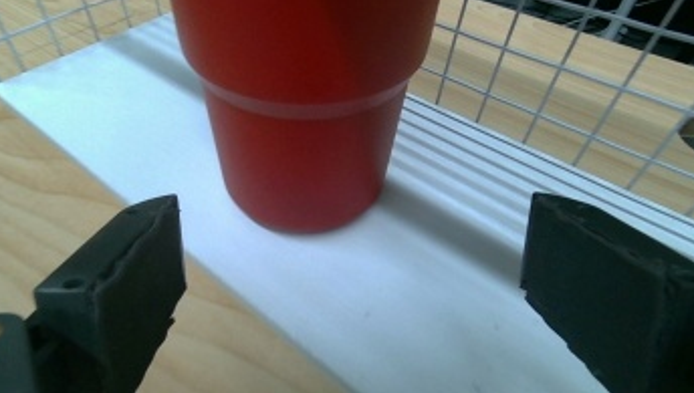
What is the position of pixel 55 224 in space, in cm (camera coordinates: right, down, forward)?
(-13.4, 1.3, 19.1)

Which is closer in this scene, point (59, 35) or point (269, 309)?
point (269, 309)

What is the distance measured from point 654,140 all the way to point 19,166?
0.354 m

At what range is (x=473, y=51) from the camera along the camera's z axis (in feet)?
1.072

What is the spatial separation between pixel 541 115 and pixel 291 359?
0.554 feet

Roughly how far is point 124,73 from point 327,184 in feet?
0.558

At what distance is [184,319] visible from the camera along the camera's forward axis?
0.168m

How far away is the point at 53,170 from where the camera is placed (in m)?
0.213

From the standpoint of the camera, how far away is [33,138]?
0.747ft

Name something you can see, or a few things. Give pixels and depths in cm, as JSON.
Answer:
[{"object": "shelf", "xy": [452, 315], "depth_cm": 16.3}, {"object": "cup", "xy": [305, 73], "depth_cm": 11.7}]

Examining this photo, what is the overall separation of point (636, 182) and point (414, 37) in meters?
0.180

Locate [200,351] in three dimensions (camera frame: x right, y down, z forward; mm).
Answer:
(-54, 58, 160)

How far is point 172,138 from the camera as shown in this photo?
214 millimetres

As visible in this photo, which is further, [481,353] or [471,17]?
[471,17]

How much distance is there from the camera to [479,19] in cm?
36.2

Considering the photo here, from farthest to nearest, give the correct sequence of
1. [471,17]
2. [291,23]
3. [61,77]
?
[471,17]
[61,77]
[291,23]

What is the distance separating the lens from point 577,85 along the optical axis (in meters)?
0.304

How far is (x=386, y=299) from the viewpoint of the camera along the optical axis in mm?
165
